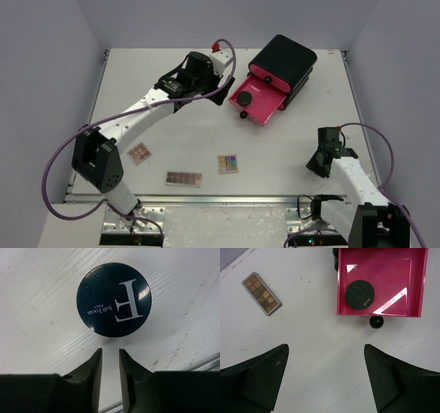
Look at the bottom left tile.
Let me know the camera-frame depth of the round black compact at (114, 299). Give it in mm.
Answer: Close to 115 mm.
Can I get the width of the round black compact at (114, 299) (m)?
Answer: Best guess: 0.065 m.
